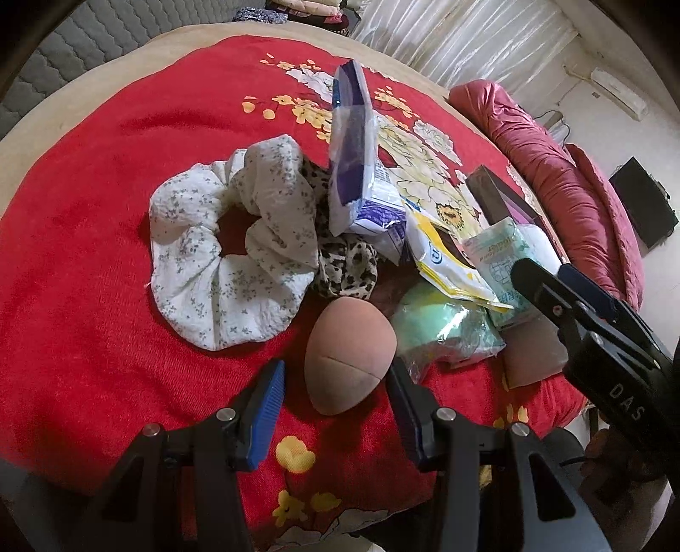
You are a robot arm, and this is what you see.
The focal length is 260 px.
In this image, the depth of the spot at (378, 170) is roughly 5.6 inches.
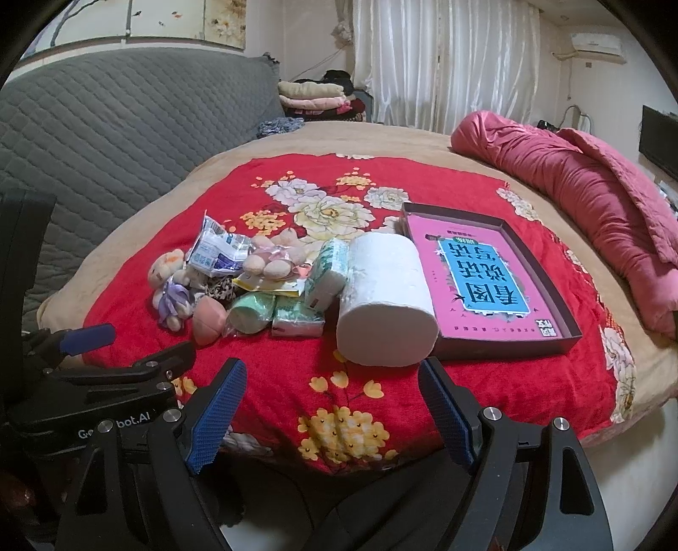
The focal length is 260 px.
In this image, the depth of the spot at (322, 355) is roughly 9.7 inches.
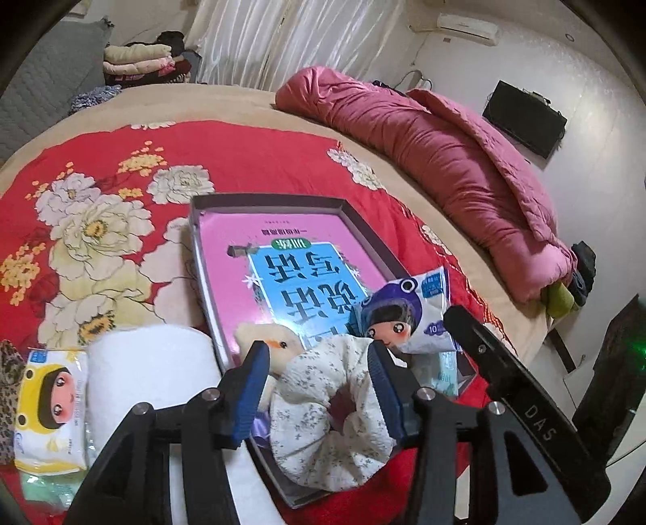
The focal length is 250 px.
In this image, the depth of the spot at (479, 213) is roughly 19.9 inches.
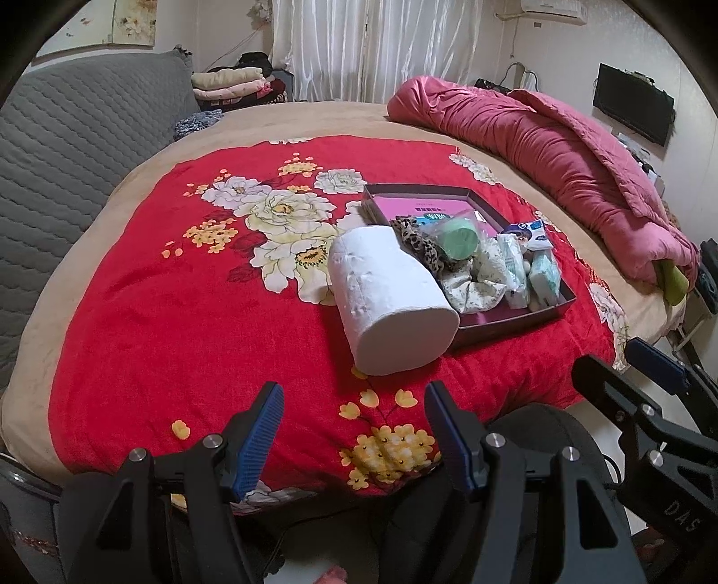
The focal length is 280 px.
In this image, the depth of the spot at (565, 227) is roughly 19.8 inches.
